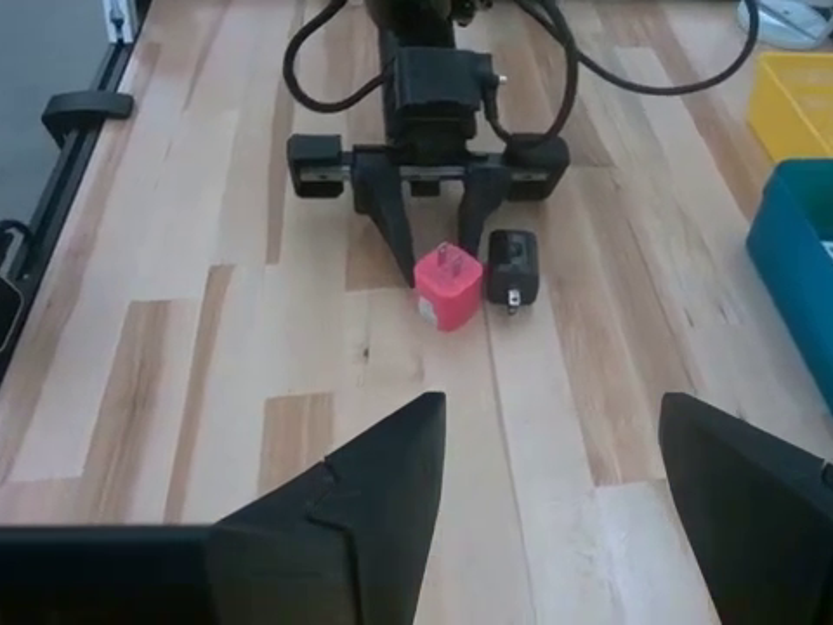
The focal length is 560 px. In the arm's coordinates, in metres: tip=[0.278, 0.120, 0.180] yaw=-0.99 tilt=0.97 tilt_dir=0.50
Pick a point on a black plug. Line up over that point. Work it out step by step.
Black plug: at (512, 243)
Where the gripper would land: (479, 588)
Gap right in the image ≈ 0.014 m
Gap up in the image ≈ 0.198 m
Image right, in the arm's axes = (cos(yaw), sin(yaw)) = (cos(-0.99), sin(-0.99)) = (0.549, -0.836)
Image up, in the arm's axes = (-sin(yaw), cos(yaw)) = (0.836, 0.549)
Move = gap right * image right + gap up * image up = 0.014 * (0.549, -0.836) + 0.198 * (0.836, 0.549) = (0.173, 0.097) m
Target = tip + move = (0.278, 0.120) + (0.173, 0.097) = (0.451, 0.217) m
Distance to move = sqrt(0.173^2 + 0.097^2) = 0.198 m
Lined up already (within 0.02 m)? 0.198 >= 0.02, so no
